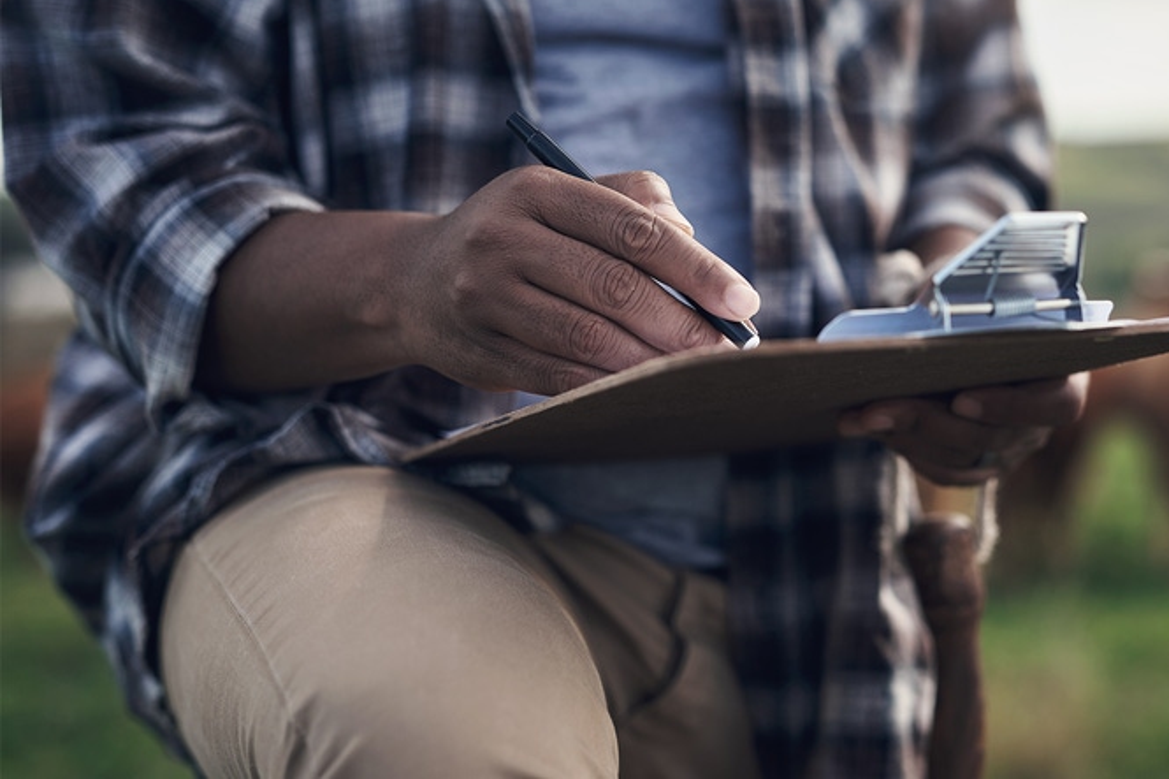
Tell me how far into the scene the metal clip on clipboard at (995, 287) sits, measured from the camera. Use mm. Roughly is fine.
564 mm

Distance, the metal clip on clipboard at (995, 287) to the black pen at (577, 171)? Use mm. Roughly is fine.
138 mm

